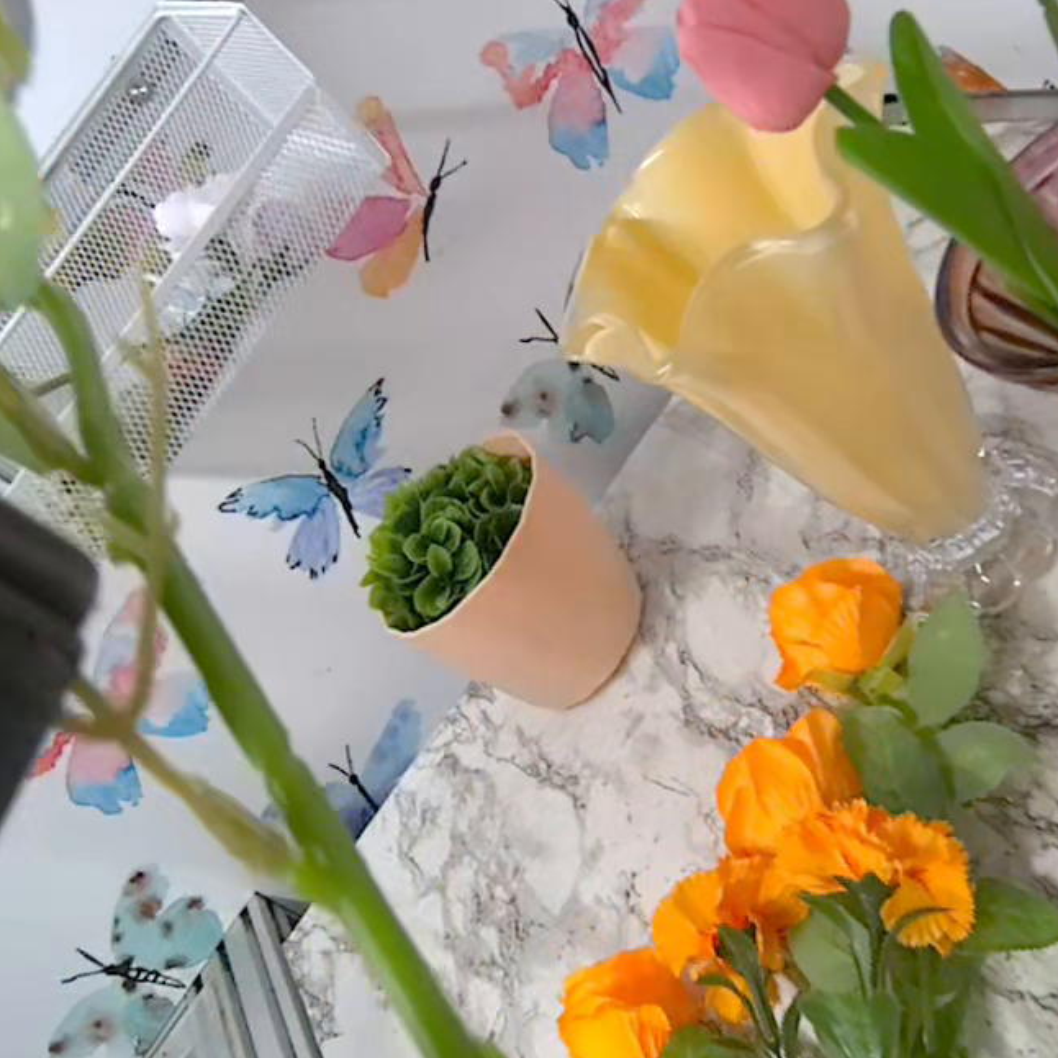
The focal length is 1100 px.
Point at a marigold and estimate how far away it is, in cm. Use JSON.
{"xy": [844, 605], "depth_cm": 52.4}
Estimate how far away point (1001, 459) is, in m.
0.545
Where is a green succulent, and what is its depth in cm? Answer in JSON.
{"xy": [441, 536], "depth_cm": 65.6}
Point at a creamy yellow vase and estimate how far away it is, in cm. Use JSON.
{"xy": [746, 284], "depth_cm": 38.8}
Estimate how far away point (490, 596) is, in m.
0.608
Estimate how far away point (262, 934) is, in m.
0.810
